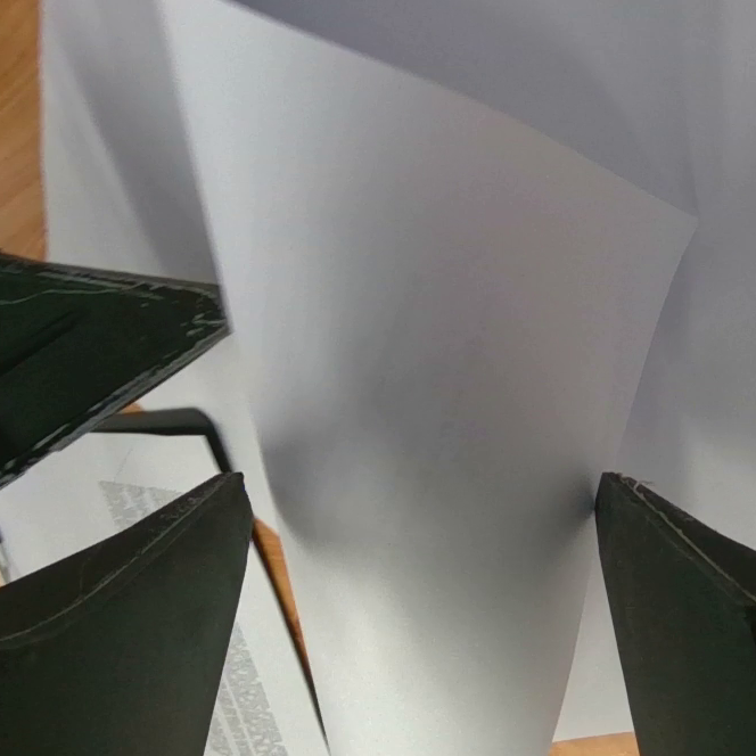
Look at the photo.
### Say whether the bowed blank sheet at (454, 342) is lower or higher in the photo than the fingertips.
Higher.

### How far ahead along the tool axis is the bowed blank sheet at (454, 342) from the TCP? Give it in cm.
1.1 cm.

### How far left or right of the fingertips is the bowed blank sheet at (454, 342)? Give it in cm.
Right: 0.7 cm.

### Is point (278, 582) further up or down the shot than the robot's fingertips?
Down.

